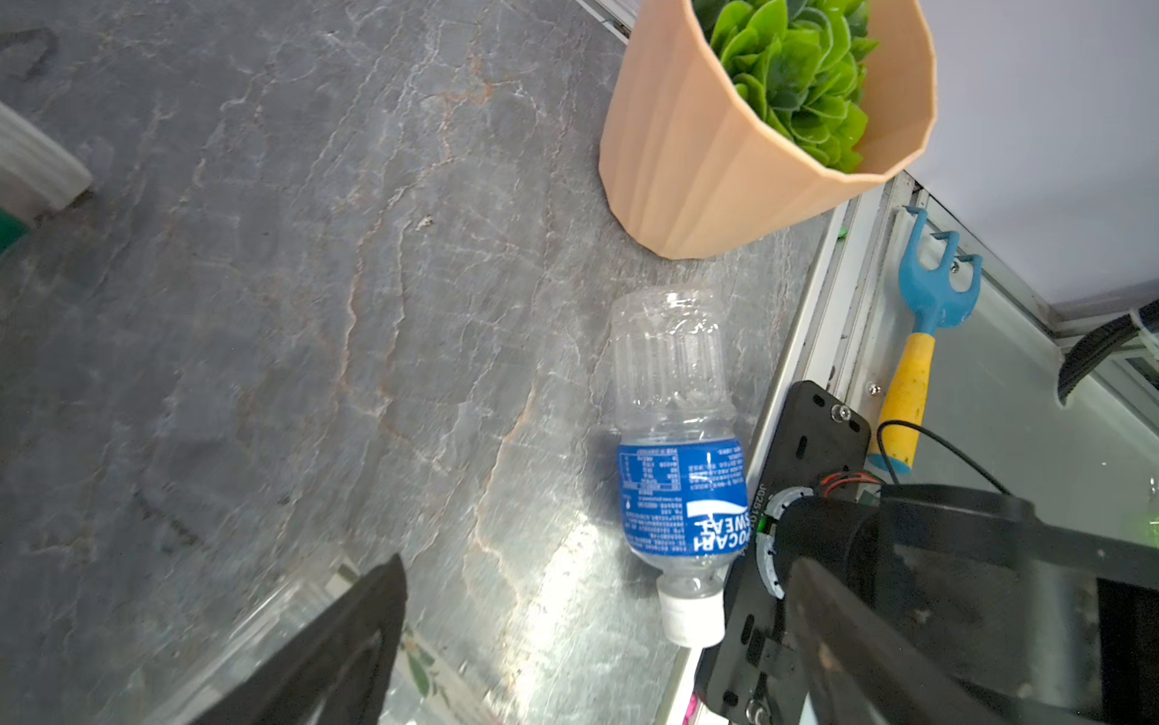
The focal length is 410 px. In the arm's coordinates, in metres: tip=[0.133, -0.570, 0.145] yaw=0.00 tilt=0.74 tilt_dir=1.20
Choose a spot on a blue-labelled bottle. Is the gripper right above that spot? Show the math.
Blue-labelled bottle: at (682, 457)
Where the gripper would land: (505, 514)
Gap right in the picture: about 0.068 m
Gap up in the picture: about 0.028 m
Picture right, in the arm's axes = (cos(yaw), sin(yaw)) = (cos(0.00), sin(0.00)) = (1.000, 0.000)
Picture up, in the arm's axes = (-sin(yaw), cos(yaw)) = (0.000, 1.000)
Move = gap right * picture right + gap up * picture up = 0.068 * (1.000, 0.000) + 0.028 * (0.000, 1.000) = (0.068, 0.028) m
New position = tip + move = (0.133, -0.570) + (0.068, 0.028) = (0.201, -0.542) m
Distance to move = sqrt(0.068^2 + 0.028^2) = 0.074 m
Lined up (within 0.02 m)? 0.074 >= 0.02, so no
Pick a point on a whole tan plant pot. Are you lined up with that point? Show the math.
Whole tan plant pot: at (706, 179)
Where the gripper would land: (505, 514)
Gap right in the picture: about 0.067 m
Gap up in the picture: about 0.136 m
Picture right, in the arm's axes = (cos(yaw), sin(yaw)) = (cos(0.00), sin(0.00)) = (1.000, 0.000)
Picture up, in the arm's axes = (-sin(yaw), cos(yaw)) = (0.000, 1.000)
Move = gap right * picture right + gap up * picture up = 0.067 * (1.000, 0.000) + 0.136 * (0.000, 1.000) = (0.067, 0.136) m
New position = tip + move = (0.133, -0.570) + (0.067, 0.136) = (0.200, -0.434) m
Distance to move = sqrt(0.067^2 + 0.136^2) = 0.152 m
Lined up (within 0.02 m)? 0.152 >= 0.02, so no
